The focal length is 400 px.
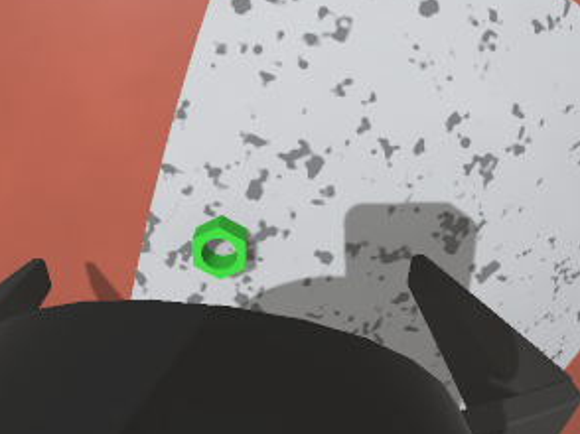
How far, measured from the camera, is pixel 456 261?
0.133 m

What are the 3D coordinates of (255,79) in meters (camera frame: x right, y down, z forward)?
(-0.009, -0.037, 0.105)

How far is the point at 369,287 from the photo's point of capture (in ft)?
0.446

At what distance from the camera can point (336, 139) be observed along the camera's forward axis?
113mm

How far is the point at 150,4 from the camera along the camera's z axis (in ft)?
0.310

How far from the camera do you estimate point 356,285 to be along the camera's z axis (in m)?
0.135

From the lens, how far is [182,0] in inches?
3.72

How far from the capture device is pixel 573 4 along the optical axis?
0.095 metres

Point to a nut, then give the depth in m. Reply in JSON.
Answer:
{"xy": [219, 261], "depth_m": 0.125}

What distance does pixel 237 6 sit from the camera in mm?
96

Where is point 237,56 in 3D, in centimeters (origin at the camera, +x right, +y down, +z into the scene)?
(-1.4, -4.3, 10.2)

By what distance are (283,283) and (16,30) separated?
0.393ft
